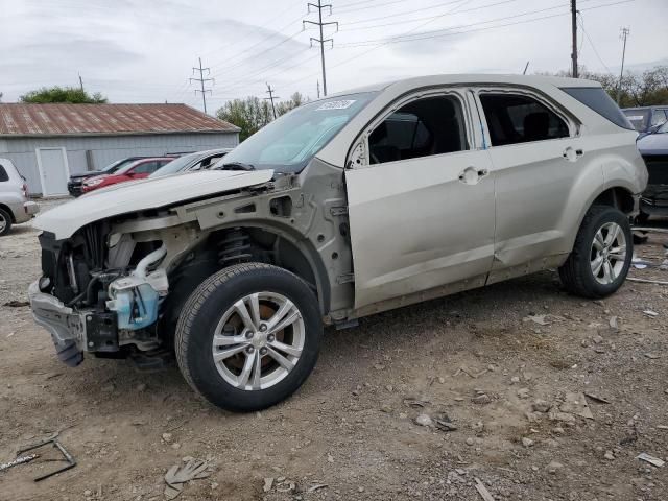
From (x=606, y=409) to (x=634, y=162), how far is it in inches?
105

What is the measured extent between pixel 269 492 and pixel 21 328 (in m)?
3.52

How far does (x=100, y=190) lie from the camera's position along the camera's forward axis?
3.75m

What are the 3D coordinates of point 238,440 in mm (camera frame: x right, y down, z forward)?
(-501, 1000, 2883)

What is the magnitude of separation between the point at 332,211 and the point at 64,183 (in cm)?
2527

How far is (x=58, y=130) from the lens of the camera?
24828mm

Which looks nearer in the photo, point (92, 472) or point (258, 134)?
point (92, 472)

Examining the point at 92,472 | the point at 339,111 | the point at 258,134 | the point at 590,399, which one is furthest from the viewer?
the point at 258,134

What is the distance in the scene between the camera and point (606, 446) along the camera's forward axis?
106 inches

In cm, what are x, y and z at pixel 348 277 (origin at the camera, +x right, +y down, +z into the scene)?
(9, 17, 348)

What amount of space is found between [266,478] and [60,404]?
1.64m

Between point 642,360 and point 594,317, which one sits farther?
point 594,317

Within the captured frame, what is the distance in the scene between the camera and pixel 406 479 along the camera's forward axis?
2508 mm

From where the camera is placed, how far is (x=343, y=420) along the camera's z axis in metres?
3.06

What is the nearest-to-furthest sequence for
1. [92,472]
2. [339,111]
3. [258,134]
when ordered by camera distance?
[92,472]
[339,111]
[258,134]

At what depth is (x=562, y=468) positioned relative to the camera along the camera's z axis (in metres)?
2.55

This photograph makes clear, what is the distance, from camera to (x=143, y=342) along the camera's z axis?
3.04 m

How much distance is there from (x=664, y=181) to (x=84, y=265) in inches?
271

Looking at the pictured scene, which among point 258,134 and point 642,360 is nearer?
point 642,360

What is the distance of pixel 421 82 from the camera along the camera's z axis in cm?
377

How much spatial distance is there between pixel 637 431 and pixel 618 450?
234 millimetres

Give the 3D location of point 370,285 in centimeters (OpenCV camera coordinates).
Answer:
(23, 22, 350)

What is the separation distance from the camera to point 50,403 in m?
3.44
